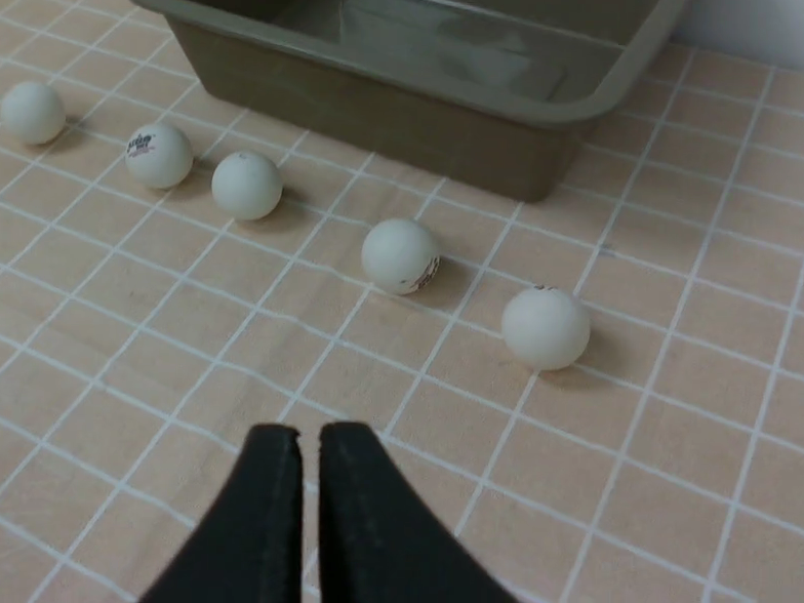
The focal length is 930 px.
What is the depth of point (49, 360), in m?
0.48
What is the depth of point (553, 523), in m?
0.40
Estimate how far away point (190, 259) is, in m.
0.52
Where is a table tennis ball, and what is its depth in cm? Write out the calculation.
Position in the image: (547, 319)
Edges: (501, 328), (590, 328)
Size in pixels = 590 − 501 = 89 px
Real size ≈ 3.9 cm
Depth = focal length × real size / size in pixels = 930 × 3.9 / 89 = 40.8 cm
